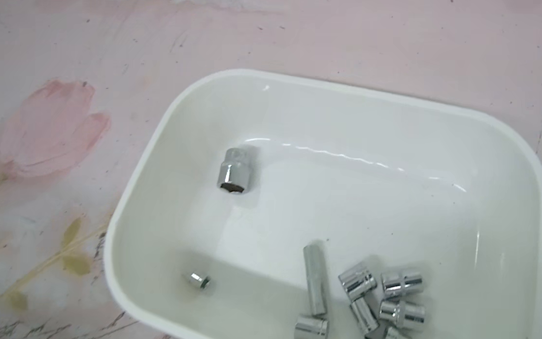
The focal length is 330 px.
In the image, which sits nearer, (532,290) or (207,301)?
(532,290)

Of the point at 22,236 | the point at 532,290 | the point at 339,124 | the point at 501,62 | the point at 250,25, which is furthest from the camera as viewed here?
the point at 250,25

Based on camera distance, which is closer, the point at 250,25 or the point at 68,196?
the point at 68,196

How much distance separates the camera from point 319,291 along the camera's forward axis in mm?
221

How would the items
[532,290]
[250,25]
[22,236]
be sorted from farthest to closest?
1. [250,25]
2. [22,236]
3. [532,290]

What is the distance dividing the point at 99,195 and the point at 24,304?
9.6cm

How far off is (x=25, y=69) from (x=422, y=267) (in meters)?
0.45

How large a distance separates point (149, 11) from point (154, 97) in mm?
114

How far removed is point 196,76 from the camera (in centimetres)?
35.4

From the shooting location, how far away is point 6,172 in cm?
35.7

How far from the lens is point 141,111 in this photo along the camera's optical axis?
35.1cm

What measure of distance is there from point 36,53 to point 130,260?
0.32 metres

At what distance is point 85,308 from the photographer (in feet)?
0.90

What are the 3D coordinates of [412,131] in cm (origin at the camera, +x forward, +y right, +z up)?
(21.8, 9.9, 2.5)

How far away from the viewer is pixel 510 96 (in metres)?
0.26

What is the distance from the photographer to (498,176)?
191mm

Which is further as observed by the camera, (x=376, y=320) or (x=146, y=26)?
(x=146, y=26)

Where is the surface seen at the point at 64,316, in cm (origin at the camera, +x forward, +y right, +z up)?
(27.5, -15.8, -10.9)

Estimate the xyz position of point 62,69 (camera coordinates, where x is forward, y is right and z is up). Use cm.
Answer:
(40.4, -21.6, 9.6)

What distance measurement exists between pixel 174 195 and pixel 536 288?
235mm

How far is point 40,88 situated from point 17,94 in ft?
0.08

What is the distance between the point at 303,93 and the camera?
0.770 ft

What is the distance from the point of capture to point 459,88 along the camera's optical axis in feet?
0.89
